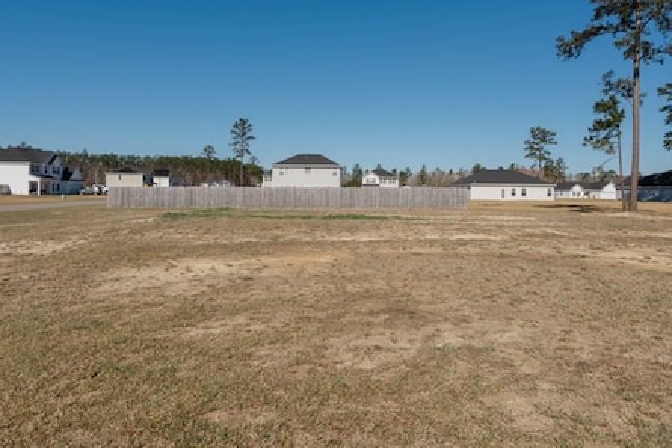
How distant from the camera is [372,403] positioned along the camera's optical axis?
3.50 metres

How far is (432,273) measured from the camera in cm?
874

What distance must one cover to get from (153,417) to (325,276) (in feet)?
17.5

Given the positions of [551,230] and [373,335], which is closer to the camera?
[373,335]

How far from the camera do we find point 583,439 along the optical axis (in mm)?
3046

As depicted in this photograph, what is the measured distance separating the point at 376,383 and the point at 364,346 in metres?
0.94

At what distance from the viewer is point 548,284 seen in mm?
7903

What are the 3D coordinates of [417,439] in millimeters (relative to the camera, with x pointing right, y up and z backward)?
(554, -1457, -3003)

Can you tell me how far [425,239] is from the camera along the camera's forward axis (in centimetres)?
1454

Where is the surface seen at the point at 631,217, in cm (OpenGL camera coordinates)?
(1718, 41, -2467)

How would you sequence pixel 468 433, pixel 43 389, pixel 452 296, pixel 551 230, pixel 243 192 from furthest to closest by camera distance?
pixel 243 192 > pixel 551 230 > pixel 452 296 > pixel 43 389 > pixel 468 433

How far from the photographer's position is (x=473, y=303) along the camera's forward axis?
21.5ft

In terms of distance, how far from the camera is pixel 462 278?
27.2 feet

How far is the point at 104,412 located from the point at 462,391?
2.85 m

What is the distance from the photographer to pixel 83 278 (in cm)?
804

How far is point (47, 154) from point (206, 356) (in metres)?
78.1

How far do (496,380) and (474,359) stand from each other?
1.59ft

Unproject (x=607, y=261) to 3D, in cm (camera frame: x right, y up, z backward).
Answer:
(662, -89, -1042)

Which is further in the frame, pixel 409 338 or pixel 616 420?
pixel 409 338

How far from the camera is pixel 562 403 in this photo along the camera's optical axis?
3.56m

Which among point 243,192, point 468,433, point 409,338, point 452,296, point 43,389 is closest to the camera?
point 468,433

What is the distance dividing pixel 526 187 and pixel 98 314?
65928mm
